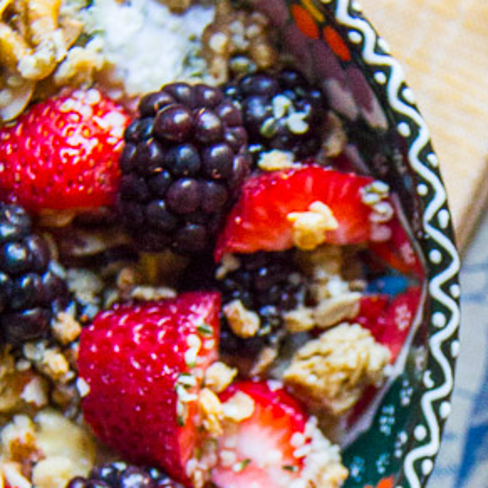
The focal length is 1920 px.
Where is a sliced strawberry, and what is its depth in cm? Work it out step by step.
Pixel: (151, 379)
Endpoints: (148, 463), (153, 299)
Size in the image = √((153 - 148)² + (463 - 299)²) = 164 px
Physical size ≈ 2.5 cm
Depth = focal length · physical size / size in the image = 1920 · 2.5 / 164 = 29.3 cm
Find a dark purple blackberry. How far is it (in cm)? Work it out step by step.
Pixel: (181, 166)
Endpoints: (163, 249), (200, 84)
Size in the image = √((200 - 163)² + (249 - 84)²) = 169 px
Physical size ≈ 2.5 cm
Depth = focal length · physical size / size in the image = 1920 · 2.5 / 169 = 28.4 cm
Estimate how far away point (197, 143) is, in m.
0.288
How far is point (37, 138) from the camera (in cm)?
28.9
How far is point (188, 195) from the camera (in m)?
0.286
